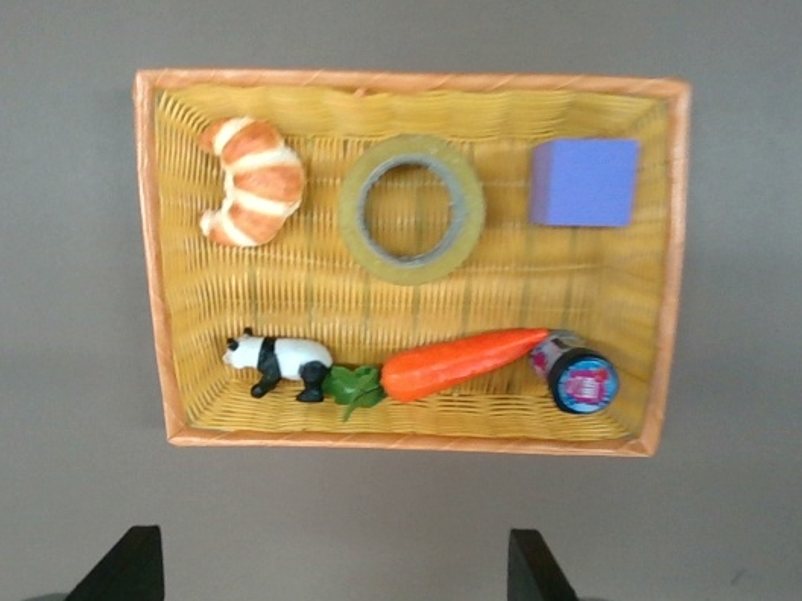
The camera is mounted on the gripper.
On a round trip from its current spot to the tape at pixel (430, 152) and back, does the gripper's outbound leg head left in the camera view? Answer: no
From the camera's view, which way should the gripper move to reach the croissant at pixel (262, 167): left or right? Answer: left
Sharing only one half of the picture, left or right, which half would mostly leave out the basket at pixel (605, 283)? Answer: left
If the croissant at pixel (262, 167) were nudged away from the picture's centre line, which way would it travel, right or left? Answer: left
To push the basket at pixel (605, 283) off the farther of the photo's left and right edges, which side of it do I poke, right or left? Answer: right
